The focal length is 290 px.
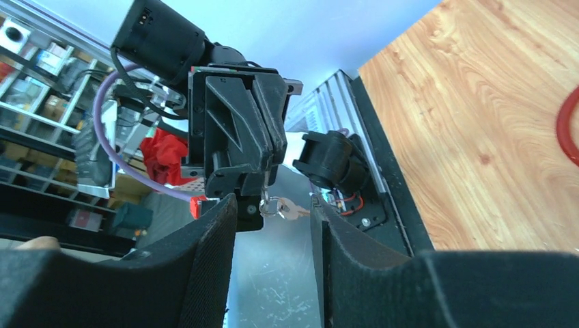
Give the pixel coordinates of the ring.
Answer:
(272, 206)

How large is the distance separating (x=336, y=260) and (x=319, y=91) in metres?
0.710

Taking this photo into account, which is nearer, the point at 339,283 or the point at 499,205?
the point at 339,283

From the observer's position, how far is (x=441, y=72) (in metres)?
0.518

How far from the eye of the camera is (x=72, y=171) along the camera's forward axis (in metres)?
4.080

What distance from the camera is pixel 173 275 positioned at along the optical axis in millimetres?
69

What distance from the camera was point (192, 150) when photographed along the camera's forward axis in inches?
8.99

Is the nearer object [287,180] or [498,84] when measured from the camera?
[498,84]

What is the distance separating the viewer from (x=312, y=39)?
2.163 ft

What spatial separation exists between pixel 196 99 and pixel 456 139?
1.368 feet

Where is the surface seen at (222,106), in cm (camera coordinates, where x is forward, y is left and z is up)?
(18.7, 4.1, 3.6)

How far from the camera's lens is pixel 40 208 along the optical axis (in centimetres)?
378.9

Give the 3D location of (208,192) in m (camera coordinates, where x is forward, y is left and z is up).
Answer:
(0.224, 0.060, -0.023)

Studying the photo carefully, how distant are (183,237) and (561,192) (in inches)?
17.08

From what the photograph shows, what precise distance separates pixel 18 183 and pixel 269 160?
5160 mm

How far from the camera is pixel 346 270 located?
0.246 feet

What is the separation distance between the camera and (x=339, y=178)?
45.7 centimetres

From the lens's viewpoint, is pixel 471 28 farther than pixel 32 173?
No
